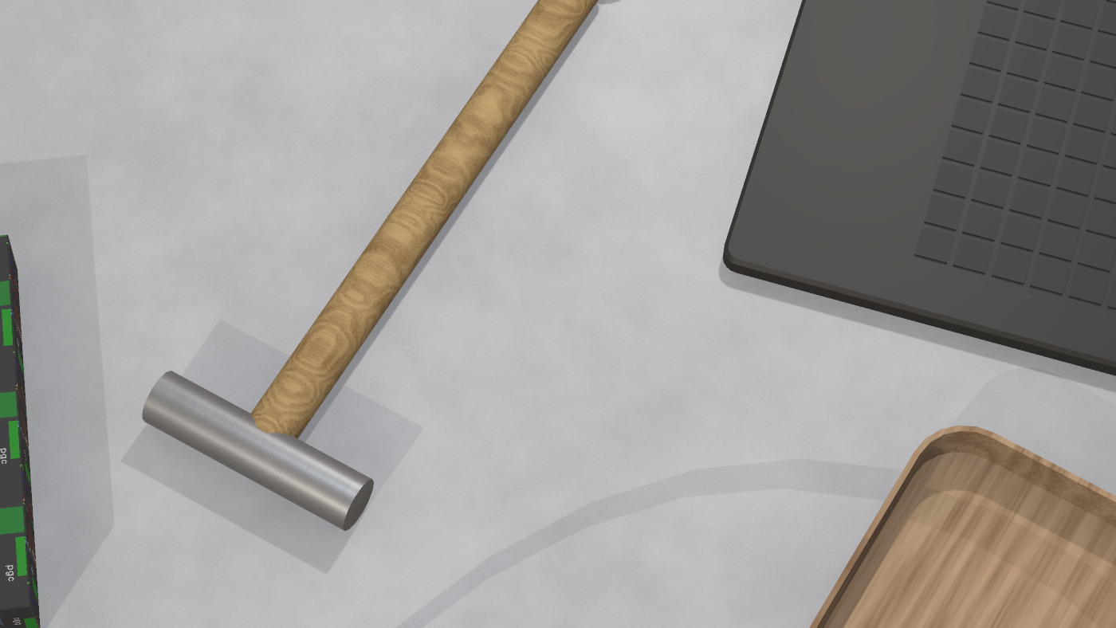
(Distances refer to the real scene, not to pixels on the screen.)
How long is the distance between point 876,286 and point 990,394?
7.5cm

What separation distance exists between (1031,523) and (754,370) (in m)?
0.150

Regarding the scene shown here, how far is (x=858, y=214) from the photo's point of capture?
155.8 centimetres

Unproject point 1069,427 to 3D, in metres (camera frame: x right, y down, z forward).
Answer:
(0.242, 0.054, 1.520)

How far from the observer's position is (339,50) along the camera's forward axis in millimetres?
1611

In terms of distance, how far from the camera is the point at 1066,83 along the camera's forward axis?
5.229 feet

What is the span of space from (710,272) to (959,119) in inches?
5.81

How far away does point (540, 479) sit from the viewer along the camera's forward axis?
4.930ft

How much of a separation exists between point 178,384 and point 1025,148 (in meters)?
0.429

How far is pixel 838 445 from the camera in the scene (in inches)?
59.59

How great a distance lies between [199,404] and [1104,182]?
452 mm

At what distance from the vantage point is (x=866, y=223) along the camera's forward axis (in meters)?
1.556

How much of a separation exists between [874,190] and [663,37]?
13.9 cm

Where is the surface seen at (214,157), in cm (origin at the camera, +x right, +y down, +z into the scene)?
(-16.9, -7.7, 158.1)

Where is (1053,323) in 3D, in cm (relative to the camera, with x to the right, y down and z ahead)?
(23.6, 0.4, 153.2)

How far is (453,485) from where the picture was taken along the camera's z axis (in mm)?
1500

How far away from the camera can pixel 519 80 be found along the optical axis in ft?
5.171

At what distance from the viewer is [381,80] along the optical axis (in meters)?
1.603
